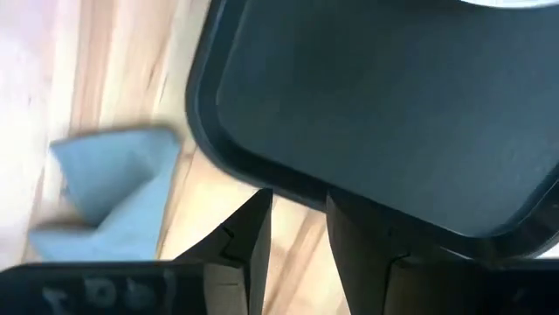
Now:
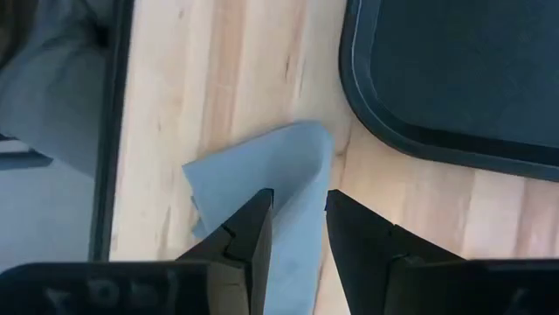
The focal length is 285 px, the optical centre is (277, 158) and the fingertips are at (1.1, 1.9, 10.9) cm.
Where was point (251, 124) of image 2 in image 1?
[116, 117]
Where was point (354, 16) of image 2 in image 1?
[203, 58]
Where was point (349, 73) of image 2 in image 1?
[192, 102]
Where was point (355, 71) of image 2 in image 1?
[199, 101]
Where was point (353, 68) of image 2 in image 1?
[196, 99]
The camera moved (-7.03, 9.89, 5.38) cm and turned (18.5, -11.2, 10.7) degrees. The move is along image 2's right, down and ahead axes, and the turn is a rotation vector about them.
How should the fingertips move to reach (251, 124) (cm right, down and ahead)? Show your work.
In image 1: (116, 117)
Lens distortion: small
Without the rotation = (116, 117) rotated by (-18.5, 11.2, -10.7) degrees = (184, 233)
Disparity in y = 233 − 124 = 109 px
Pixels from centre = 233 − 158 = 75 px
Depth = (focal length × move down − pixels from centre × move ahead) ÷ disparity = (285 × 9.89 − 75 × 5.38) ÷ 109 = (2818.65 − 403.5) ÷ 109 = 2415.15 ÷ 109 = 22.2 cm
Right of the camera = (x − centre x) × depth ÷ focal length = (251 − 277) × 22.2 ÷ 285 = -2.0 cm
Down from the camera = (y − centre y) × depth ÷ focal length = (124 − 158) × 22.2 ÷ 285 = -2.6 cm
Offset = (right, down, depth) − fingertips = (-2.0, -2.6, 22.2) − (1.1, 1.9, 10.9) = (-3.1, -4.5, 11.3) cm
Is that point where the fingertips would close? no
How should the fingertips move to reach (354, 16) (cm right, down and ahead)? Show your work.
In image 1: (203, 58)
Lens distortion: small
Without the rotation = (203, 58) rotated by (-18.5, 11.2, -10.7) degrees = (255, 164)
Disparity in y = 164 − 16 = 148 px
Pixels from centre = 164 − 158 = 6 px
Depth = (focal length × move down − pixels from centre × move ahead) ÷ disparity = (285 × 9.89 − 6 × 5.38) ÷ 148 = (2818.65 − 32.28) ÷ 148 = 2786.37 ÷ 148 = 18.8 cm
Right of the camera = (x − centre x) × depth ÷ focal length = (354 − 277) × 18.8 ÷ 285 = 5.1 cm
Down from the camera = (y − centre y) × depth ÷ focal length = (16 − 158) × 18.8 ÷ 285 = -9.4 cm
Offset = (right, down, depth) − fingertips = (5.1, -9.4, 18.8) − (1.1, 1.9, 10.9) = (4.0, -11.3, 7.9) cm
Is that point where the fingertips would close? no
